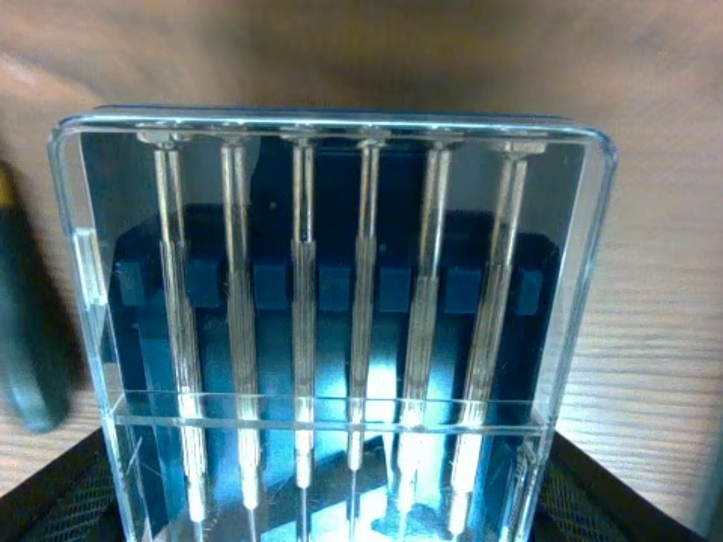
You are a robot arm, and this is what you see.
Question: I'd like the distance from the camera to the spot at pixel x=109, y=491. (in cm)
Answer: 6.6 centimeters

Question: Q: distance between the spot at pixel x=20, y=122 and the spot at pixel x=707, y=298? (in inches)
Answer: 7.9 inches

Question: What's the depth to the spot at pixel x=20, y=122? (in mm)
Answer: 133 millimeters

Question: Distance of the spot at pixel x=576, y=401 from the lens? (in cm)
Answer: 15.4 centimeters

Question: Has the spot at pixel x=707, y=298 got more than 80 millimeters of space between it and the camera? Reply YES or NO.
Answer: YES

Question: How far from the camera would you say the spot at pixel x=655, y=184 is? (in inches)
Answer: 5.1 inches

